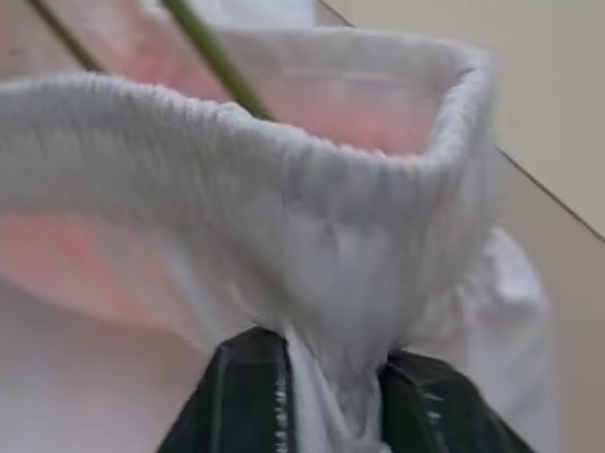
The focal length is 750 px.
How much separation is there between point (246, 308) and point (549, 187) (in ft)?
0.88

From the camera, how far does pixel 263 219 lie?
80 millimetres

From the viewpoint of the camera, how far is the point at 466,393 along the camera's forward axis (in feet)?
0.23

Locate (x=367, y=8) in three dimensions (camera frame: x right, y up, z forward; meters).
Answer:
(0.034, 0.113, 0.406)

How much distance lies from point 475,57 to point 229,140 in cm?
3.8

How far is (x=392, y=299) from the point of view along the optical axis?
0.08 metres

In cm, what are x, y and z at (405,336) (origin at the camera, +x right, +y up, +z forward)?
(1.1, -1.2, 8.1)

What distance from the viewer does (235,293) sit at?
9.3 cm

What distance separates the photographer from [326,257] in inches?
3.06

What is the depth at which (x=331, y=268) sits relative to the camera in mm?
78

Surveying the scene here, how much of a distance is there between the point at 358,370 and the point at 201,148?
0.03 m

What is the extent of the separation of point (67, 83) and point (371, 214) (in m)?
0.04

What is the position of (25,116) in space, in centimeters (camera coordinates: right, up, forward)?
(-3.4, 1.4, 9.3)

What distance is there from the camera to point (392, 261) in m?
0.08

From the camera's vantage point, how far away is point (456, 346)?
0.10 m

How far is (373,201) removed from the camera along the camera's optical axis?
0.07 metres
